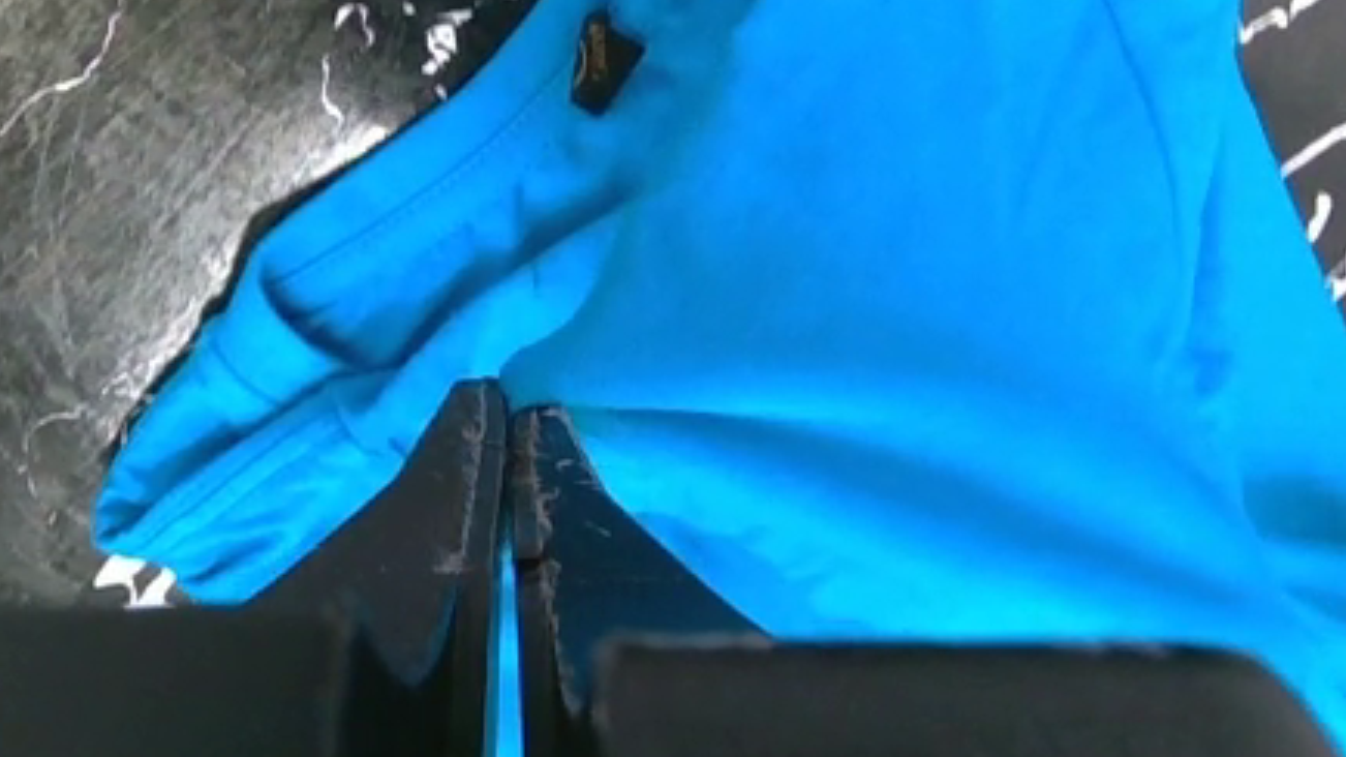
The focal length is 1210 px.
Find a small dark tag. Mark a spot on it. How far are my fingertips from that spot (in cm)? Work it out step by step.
Where the fingertips would meet: at (513, 420), depth ≈ 14.9 cm
Small dark tag: at (609, 57), depth ≈ 23.5 cm
Ahead = object depth - fingertip depth = 23.5 - 14.9 = 8.6 cm
Right of the fingertips ≈ 1.8 cm
Down from the fingertips ≈ -5.9 cm
Distance = √(ahead² + right² + down²) = √(8.6² + 1.8² + (-5.9)²) = 10.6 cm
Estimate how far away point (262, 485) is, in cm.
24.5
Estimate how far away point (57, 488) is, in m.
0.257
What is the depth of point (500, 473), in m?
0.113
